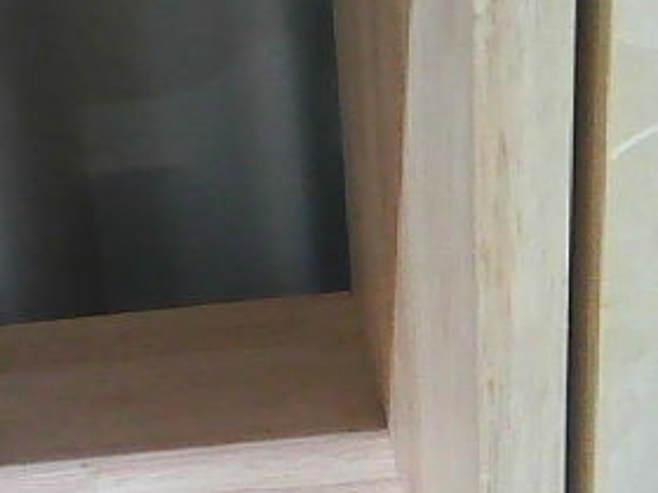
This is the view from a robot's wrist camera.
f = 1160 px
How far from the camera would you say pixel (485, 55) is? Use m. Approximately 0.217 m.
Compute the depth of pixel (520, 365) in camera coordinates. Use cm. That's 23.8 cm.
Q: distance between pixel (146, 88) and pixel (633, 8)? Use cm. I get 42.0 cm.
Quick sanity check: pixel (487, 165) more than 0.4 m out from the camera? No.
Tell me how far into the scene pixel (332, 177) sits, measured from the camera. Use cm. The camera is 63.1 cm from pixel (332, 177).
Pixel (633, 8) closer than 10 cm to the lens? No.
